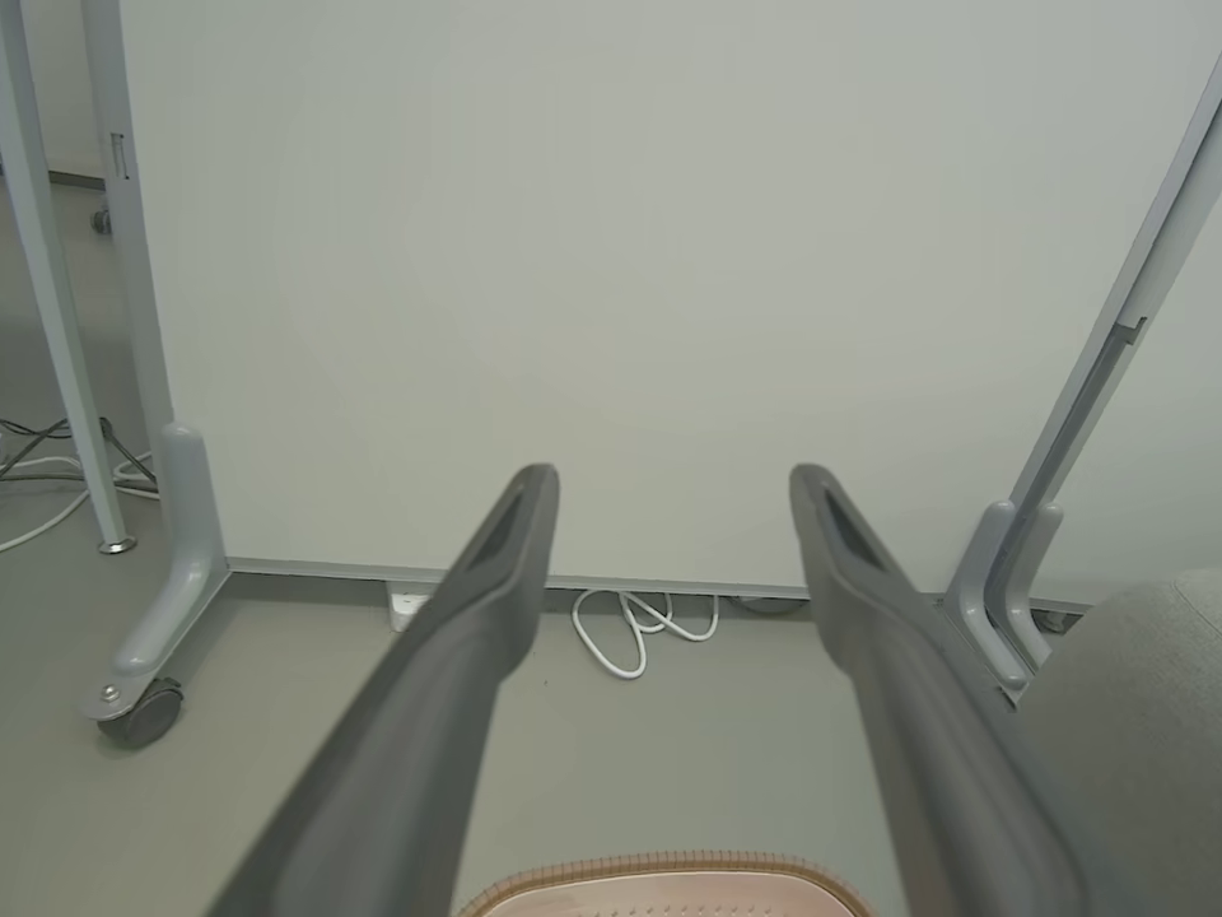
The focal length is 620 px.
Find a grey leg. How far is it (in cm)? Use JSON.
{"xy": [195, 581], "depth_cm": 64.7}
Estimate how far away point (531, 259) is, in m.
0.587
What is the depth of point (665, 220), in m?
0.589
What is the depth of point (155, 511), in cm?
84.4
